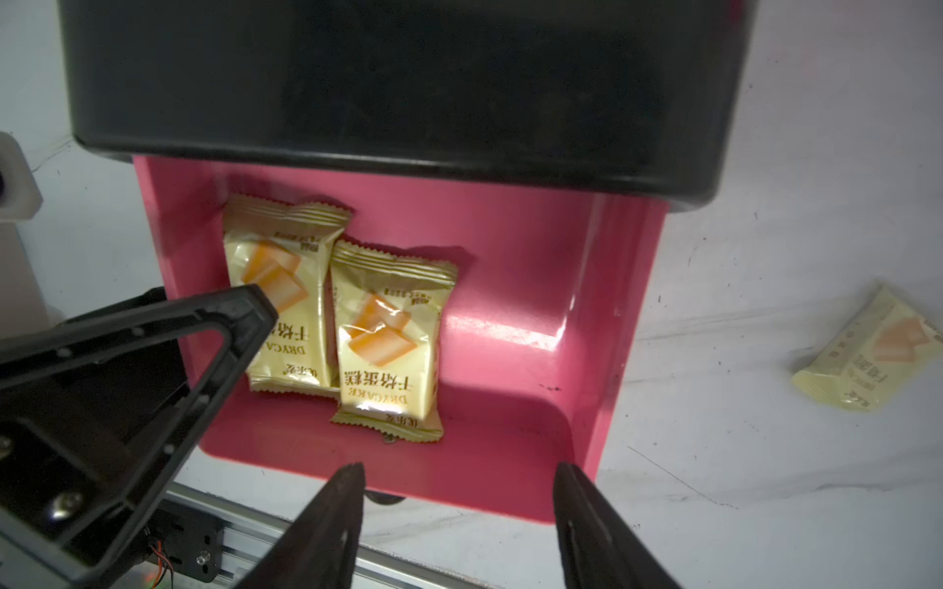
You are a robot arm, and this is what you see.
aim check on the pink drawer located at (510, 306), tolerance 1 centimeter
No
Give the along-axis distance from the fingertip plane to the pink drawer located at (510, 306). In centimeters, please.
6.6
